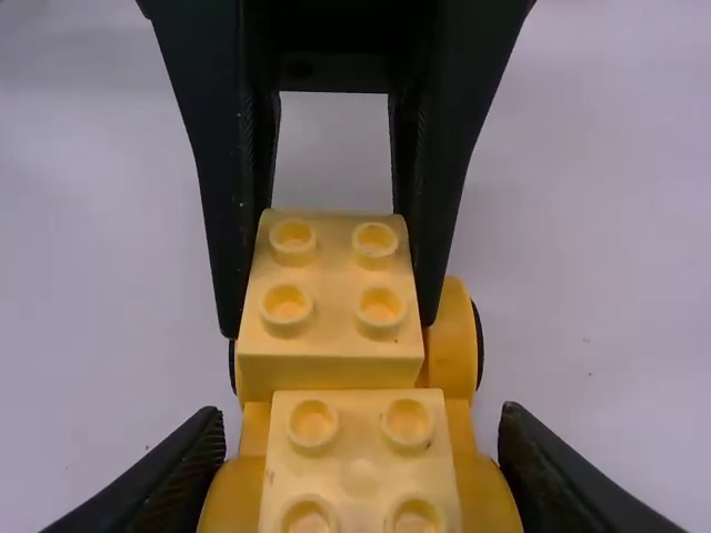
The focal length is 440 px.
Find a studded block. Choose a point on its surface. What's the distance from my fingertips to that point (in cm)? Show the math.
Where the fingertips would meet: pixel (360, 431), depth ≈ 9.5 cm
Studded block: pixel (359, 444), depth ≈ 7.2 cm
Forward = object depth − fingertip depth = 7.2 − 9.5 = -2.3 cm
Right of the fingertips ≈ 0.0 cm
Down from the fingertips ≈ -0.6 cm
Straight-line distance = √(forward² + right² + down²) = √((-2.3)² + 0.0² + (-0.6)²) = 2.4 cm
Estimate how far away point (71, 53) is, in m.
0.259
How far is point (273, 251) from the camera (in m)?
0.085
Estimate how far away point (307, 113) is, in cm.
21.6
